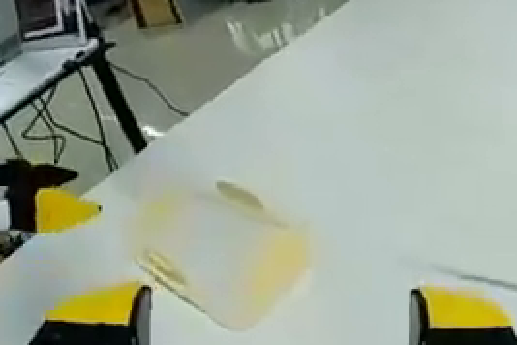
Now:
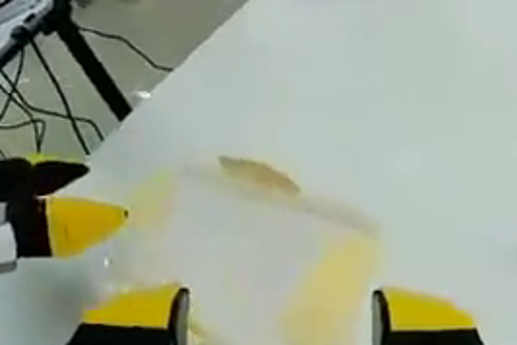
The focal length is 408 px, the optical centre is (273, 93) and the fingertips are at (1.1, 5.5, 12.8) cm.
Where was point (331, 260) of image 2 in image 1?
[278, 251]
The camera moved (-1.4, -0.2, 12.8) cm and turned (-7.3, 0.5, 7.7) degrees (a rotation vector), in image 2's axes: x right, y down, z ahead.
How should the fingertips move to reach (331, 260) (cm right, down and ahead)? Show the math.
Same point in image 1: (278, 251)
Lens distortion: large, but it has little effect on this depth
With the camera's turn undone = (278, 251) rotated by (7.3, -0.5, -7.7) degrees = (291, 192)
Shift in y = 192 − 260 = -68 px
Pixels from centre = 192 − 93 = 99 px
Depth = (focal length × move down − pixels from centre × move ahead) / shift = (408 × (-0.2) − 99 × 12.8) / (-68) = (-81.6 − 1267.2) / (-68) = -1348.8 / (-68) = 19.8 cm
Right of the camera ≈ 3.0 cm
Down from the camera ≈ 8.7 cm
From the fingertips = (right, down, depth) − fingertips = (3.0, 8.7, 19.8) − (1.1, 5.5, 12.8) = (1.9, 3.2, 7.0) cm
Is that point where the fingertips would close? no
